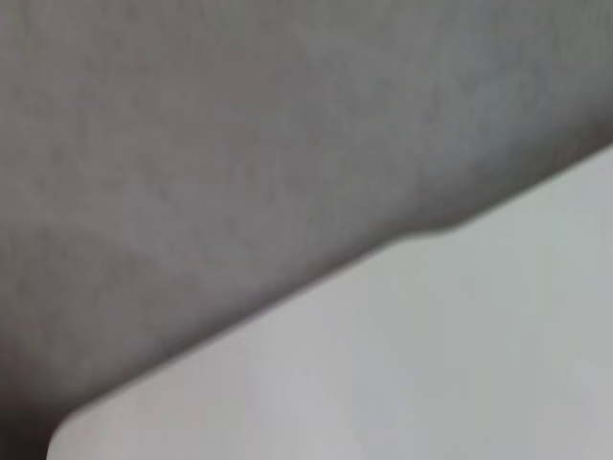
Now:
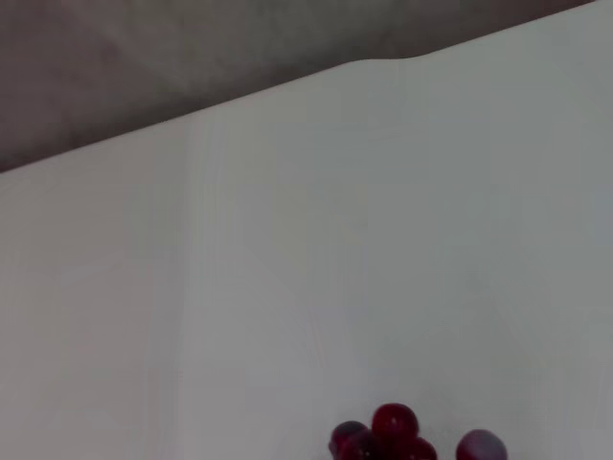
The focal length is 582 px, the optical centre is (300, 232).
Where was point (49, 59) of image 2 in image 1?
[144, 291]
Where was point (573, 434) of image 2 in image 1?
out of view
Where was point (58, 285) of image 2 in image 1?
out of view
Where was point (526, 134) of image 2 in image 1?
[579, 278]
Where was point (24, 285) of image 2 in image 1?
out of view
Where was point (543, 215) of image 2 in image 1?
out of view
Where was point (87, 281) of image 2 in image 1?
out of view
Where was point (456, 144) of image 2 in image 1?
[519, 297]
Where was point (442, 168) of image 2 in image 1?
[513, 323]
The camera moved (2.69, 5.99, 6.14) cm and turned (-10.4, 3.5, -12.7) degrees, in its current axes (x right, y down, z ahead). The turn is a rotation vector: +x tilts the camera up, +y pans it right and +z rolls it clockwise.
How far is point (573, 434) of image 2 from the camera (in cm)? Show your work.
Match in image 1: out of view, so can't triangulate
Depth ≈ 25.7 cm
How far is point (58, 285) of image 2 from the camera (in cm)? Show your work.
Match in image 1: out of view, so can't triangulate
Depth ≈ 42.1 cm
